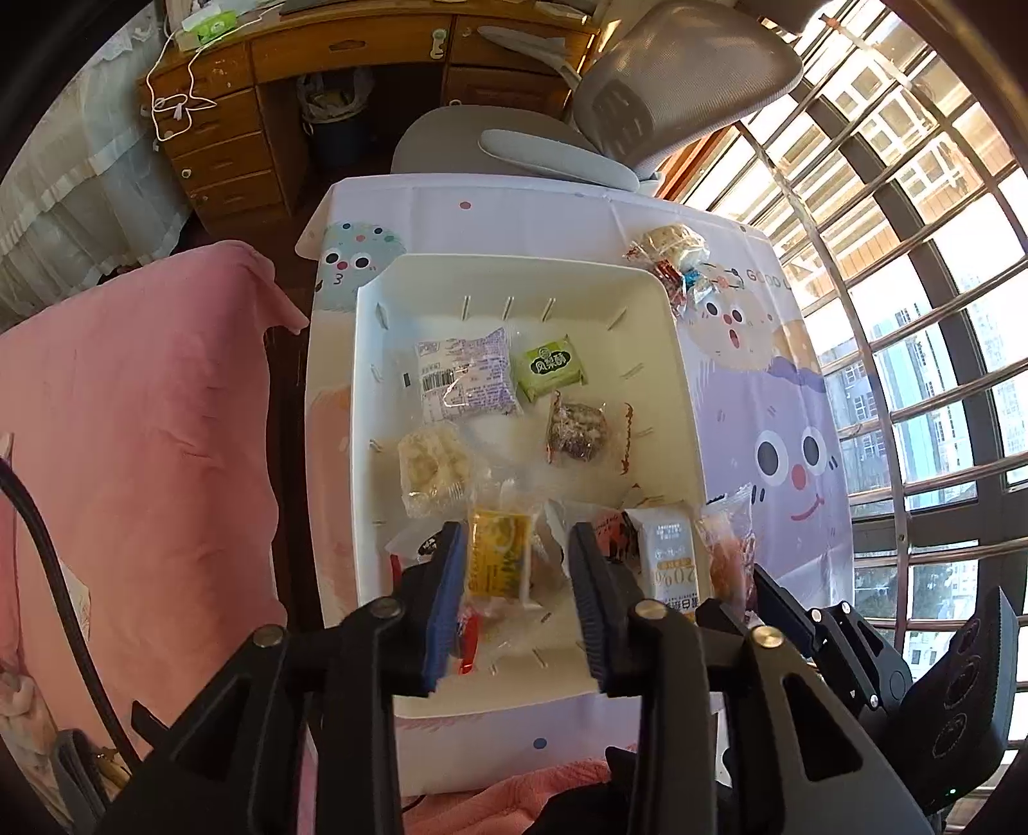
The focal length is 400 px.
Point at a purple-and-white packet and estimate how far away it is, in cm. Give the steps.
Position in the image: (465, 380)
Opposite edges: (420, 380), (509, 369)
Size in pixels = sqrt((509 - 420)^2 + (380 - 369)^2) = 90 px
True size: about 7.1 cm
Depth = focal length * true size / size in pixels = 400 * 7.1 / 90 = 31.6 cm
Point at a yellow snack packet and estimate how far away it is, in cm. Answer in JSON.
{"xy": [498, 559], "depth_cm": 13.0}
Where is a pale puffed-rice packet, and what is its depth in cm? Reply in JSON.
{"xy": [432, 464], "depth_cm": 26.4}
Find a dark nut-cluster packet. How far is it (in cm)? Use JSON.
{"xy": [577, 426], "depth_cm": 31.8}
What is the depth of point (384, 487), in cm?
28.9
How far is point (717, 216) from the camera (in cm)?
48.8
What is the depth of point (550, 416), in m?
0.324
